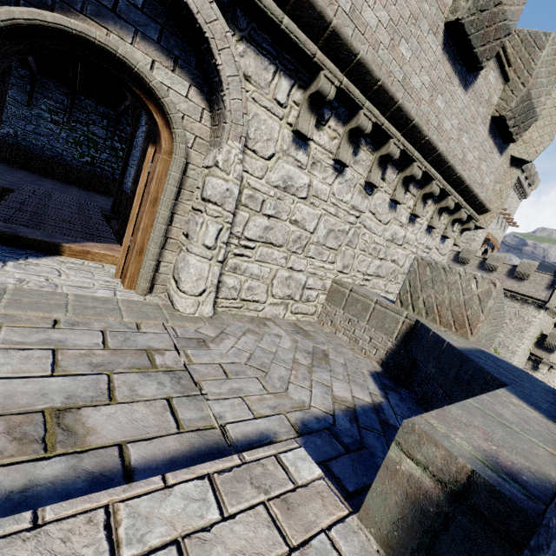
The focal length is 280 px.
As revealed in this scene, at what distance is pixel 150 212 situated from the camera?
398 cm

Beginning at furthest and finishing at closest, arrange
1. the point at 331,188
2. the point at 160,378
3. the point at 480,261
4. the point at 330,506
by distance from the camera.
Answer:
the point at 480,261
the point at 331,188
the point at 160,378
the point at 330,506

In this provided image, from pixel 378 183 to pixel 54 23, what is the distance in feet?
16.8

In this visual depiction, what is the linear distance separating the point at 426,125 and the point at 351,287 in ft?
11.6

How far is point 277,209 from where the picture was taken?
464 cm

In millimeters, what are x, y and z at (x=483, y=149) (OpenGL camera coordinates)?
(5237, 3266, -7086)

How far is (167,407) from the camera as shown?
7.26 feet

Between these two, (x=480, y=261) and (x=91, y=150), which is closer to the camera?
(x=91, y=150)

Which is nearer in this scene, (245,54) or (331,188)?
(245,54)

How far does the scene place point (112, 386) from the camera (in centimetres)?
228

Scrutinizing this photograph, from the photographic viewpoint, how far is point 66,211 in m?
7.18

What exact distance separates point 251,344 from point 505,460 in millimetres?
3051

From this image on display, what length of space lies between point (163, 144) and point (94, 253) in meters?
2.32

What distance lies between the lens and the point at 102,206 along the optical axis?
1205cm

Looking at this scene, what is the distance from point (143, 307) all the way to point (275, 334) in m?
2.03

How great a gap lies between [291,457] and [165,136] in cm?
401

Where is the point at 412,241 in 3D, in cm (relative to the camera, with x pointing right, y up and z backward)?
(355, 95, -735)

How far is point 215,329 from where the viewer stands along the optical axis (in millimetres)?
3910

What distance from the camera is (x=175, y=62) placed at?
3.50 metres

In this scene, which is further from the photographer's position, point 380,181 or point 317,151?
point 380,181

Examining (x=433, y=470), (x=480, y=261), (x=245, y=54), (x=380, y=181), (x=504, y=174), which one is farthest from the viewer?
(x=480, y=261)

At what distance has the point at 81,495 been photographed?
142cm

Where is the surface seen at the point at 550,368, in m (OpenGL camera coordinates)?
(31.35, -10.45, -32.00)
